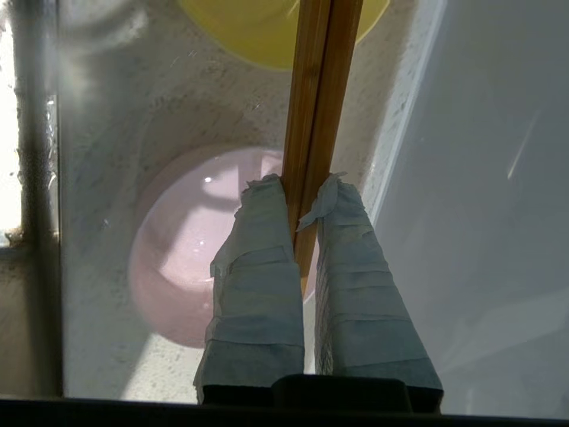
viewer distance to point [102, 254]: 0.212m
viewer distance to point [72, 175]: 0.187m
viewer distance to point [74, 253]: 0.204m
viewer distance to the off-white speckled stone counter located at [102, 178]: 0.195m
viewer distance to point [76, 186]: 0.190m
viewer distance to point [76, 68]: 0.170m
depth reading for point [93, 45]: 0.170m
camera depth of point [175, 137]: 0.206m
